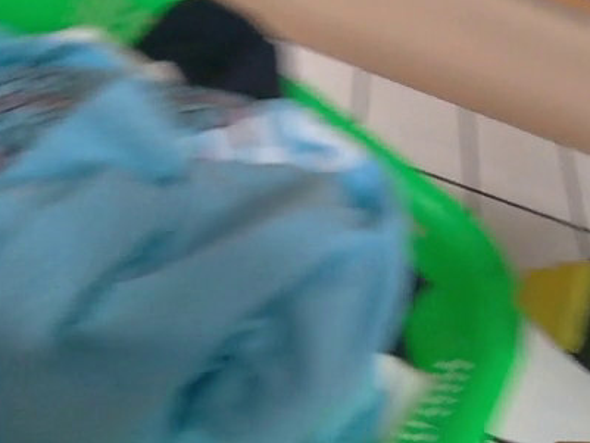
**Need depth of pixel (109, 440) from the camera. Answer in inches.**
Estimated at 6.2 inches.

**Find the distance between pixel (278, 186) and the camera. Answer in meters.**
Estimated at 0.207 meters.

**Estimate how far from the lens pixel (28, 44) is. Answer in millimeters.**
I'd estimate 234 millimeters.

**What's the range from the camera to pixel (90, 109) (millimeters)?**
Maybe 181 millimeters.

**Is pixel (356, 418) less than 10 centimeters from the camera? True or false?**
False.

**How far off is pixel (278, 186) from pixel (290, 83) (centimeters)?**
About 11.9 centimeters apart.

